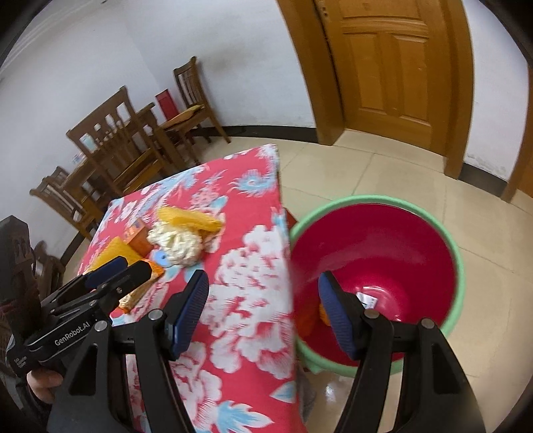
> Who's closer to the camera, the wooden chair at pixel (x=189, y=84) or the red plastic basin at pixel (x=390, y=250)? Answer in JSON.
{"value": "red plastic basin"}
